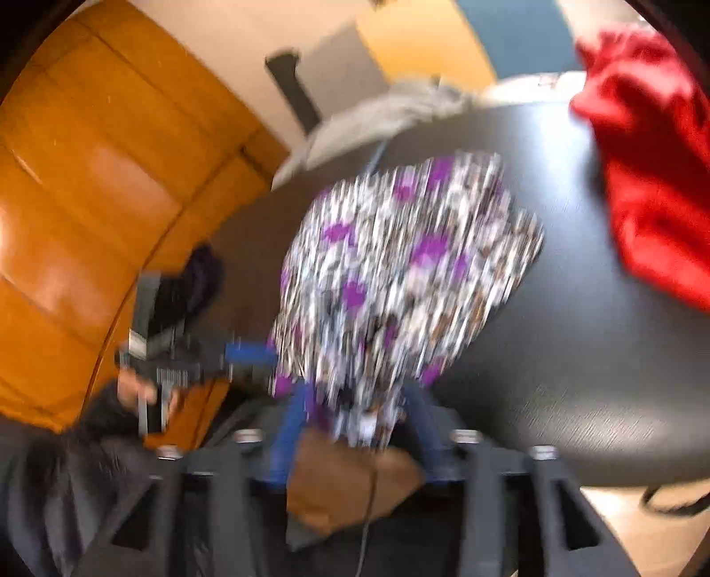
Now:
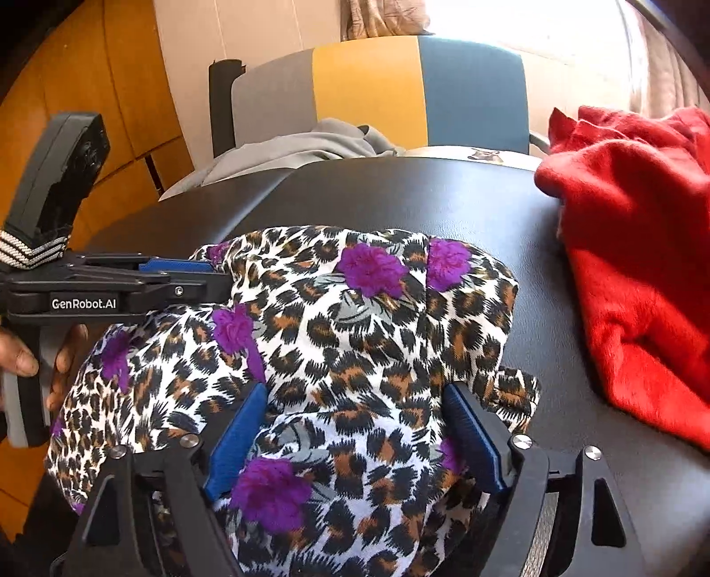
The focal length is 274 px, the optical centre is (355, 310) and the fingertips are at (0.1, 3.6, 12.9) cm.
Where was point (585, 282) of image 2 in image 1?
[611, 188]
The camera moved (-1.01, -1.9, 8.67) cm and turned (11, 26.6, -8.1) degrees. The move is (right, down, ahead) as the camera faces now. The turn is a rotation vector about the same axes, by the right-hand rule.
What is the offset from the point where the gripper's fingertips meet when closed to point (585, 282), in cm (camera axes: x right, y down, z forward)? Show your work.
In image 1: (611, 188)
Lens distortion: too large to triangulate
Estimated depth: about 13.0 cm
Right of the camera: about 14.9 cm
Down from the camera: about -1.8 cm
Offset = (right, down, depth) - fingertips = (14.9, -1.8, 13.0) - (0.1, 3.6, 12.9) = (14.8, -5.4, 0.1) cm
Between the fingers? no
